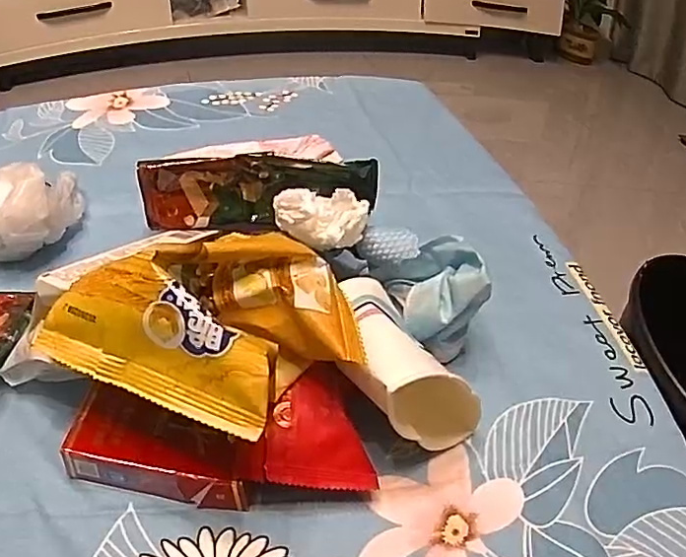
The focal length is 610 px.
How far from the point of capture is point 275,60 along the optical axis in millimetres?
1931

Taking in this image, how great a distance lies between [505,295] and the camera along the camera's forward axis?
1.371 feet

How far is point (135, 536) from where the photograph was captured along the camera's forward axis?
249mm

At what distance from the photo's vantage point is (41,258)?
1.315 ft

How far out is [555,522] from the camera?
11.24 inches

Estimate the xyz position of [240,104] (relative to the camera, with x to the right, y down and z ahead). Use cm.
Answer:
(-9.9, -18.5, 61.8)

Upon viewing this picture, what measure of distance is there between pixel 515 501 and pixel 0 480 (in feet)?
0.886

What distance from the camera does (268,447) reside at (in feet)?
0.876

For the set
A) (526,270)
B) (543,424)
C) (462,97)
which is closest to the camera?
(543,424)

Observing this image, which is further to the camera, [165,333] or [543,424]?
[543,424]

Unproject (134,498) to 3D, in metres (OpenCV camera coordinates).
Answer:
(-0.099, 0.106, 0.265)

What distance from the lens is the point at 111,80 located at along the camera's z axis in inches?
69.73

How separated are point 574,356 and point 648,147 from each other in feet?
5.804

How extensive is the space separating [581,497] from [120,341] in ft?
0.821

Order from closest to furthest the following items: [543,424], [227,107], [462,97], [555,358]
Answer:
[543,424] < [555,358] < [227,107] < [462,97]

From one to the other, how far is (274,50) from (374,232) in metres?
1.813

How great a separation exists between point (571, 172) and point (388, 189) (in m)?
1.222

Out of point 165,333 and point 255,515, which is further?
point 255,515

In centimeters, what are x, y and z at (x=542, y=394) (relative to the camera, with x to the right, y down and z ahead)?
(12.4, 6.3, 35.2)

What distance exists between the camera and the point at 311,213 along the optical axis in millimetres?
341

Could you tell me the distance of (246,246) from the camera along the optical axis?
0.872ft

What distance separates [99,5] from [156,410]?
1.804 meters
